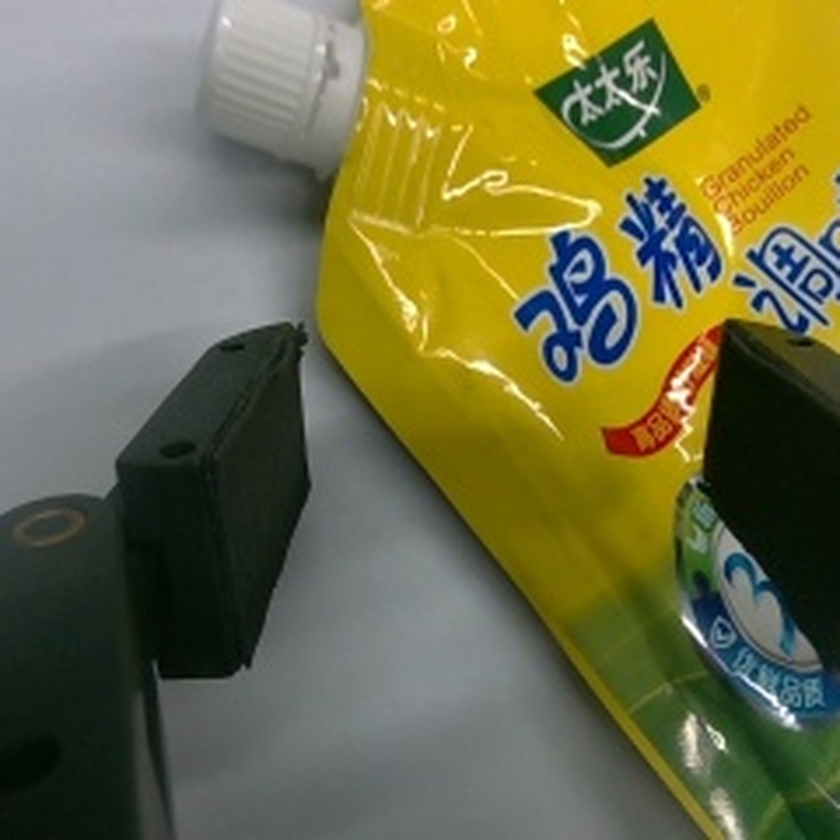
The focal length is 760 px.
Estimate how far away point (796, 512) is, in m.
0.09
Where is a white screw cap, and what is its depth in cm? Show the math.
Location: (281, 82)
Edge pixels: (207, 55), (359, 108)
Apparent size = √((359 − 207)² + (108 − 55)²) = 161 px
True size ≈ 2.1 cm
Depth = focal length × true size ÷ apparent size = 760 × 2.1 ÷ 161 = 9.9 cm
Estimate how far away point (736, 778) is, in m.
0.11
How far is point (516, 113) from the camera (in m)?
0.13
